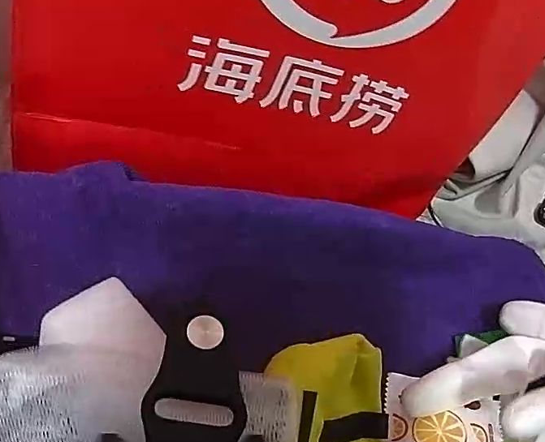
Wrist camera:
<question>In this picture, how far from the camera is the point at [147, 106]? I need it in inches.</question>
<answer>The depth is 7.7 inches.</answer>
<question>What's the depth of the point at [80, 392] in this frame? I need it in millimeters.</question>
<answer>Its depth is about 119 millimeters.</answer>
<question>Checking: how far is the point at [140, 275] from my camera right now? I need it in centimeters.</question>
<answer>I'd say 20.4 centimeters.</answer>
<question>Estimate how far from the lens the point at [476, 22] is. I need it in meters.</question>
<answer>The depth is 0.187 meters.</answer>
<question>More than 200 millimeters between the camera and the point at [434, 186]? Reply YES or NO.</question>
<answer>YES</answer>
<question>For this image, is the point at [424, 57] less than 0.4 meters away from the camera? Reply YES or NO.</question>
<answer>YES</answer>
